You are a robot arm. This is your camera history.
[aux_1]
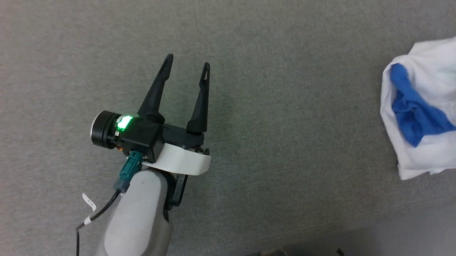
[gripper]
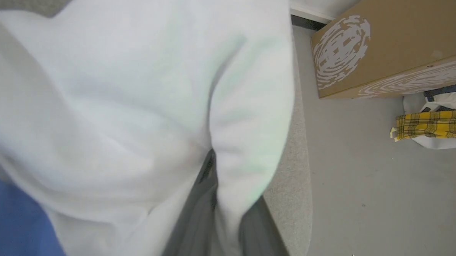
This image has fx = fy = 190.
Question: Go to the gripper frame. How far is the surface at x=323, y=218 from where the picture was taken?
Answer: 59.7 cm

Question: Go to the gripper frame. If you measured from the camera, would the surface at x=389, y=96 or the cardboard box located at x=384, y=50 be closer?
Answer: the cardboard box located at x=384, y=50

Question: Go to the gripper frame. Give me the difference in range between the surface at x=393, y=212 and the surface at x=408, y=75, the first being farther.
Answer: 23.6 cm

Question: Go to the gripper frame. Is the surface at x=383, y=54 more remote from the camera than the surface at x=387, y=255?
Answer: no

